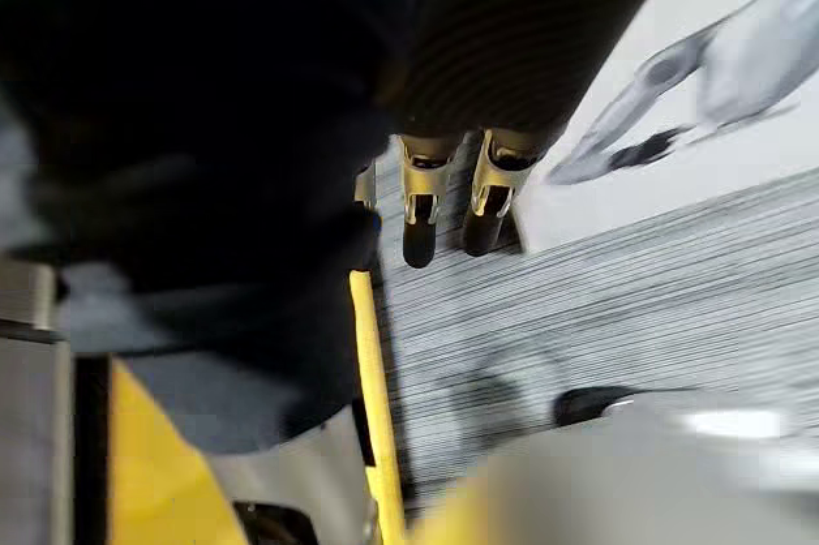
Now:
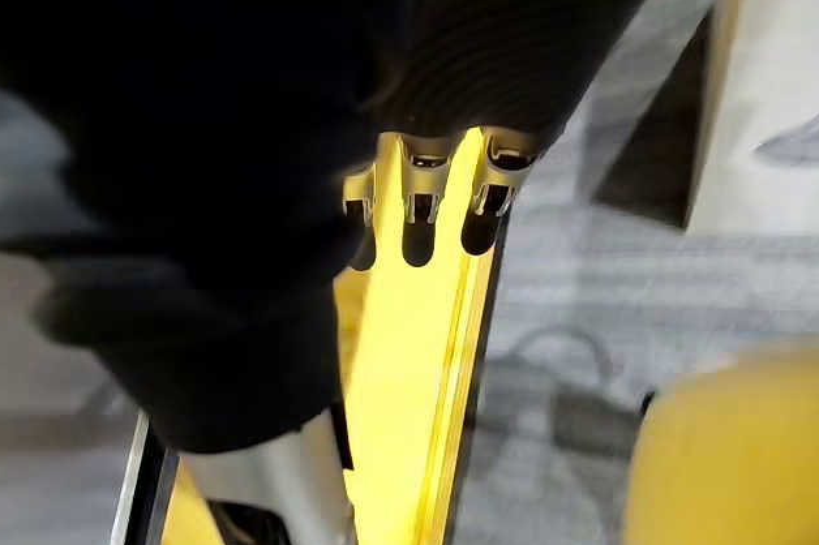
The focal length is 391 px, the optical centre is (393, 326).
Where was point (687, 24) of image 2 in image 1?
hidden
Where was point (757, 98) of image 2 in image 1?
hidden
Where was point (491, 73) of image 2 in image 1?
on the gripper
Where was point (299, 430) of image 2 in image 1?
on the gripper
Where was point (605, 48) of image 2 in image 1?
on the gripper
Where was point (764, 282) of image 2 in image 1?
[600, 278]
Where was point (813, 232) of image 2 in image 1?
[620, 227]
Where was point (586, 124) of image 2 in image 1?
hidden
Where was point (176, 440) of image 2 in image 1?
on the gripper
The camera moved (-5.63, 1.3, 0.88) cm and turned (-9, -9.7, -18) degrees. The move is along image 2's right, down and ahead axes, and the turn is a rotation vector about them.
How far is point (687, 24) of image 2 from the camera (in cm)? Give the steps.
Match in image 1: hidden, so can't triangulate
Estimated depth ~ 54.2 cm
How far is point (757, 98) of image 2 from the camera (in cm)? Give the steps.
Match in image 1: hidden, so can't triangulate
Estimated depth ~ 28.2 cm
